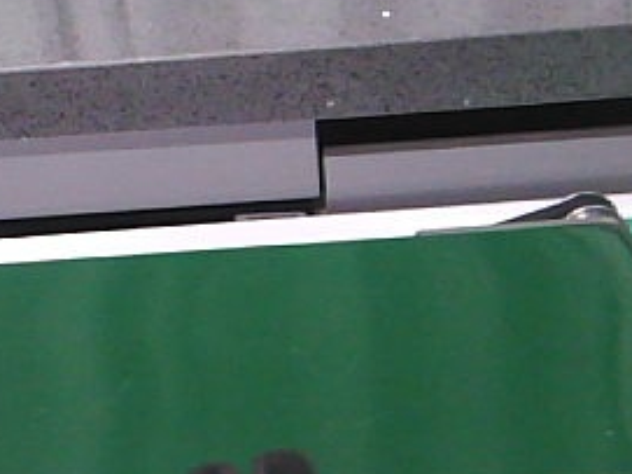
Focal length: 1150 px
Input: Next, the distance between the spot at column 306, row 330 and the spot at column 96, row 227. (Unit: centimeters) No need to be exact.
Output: about 28 centimeters
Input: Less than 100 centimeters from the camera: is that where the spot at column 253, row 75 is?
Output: yes
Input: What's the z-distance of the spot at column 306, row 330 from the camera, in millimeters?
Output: about 376 millimeters
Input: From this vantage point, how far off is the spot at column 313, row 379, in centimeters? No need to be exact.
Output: about 35 centimeters
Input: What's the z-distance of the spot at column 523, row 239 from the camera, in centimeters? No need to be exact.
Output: about 43 centimeters
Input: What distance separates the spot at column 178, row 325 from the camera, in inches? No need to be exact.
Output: about 15 inches
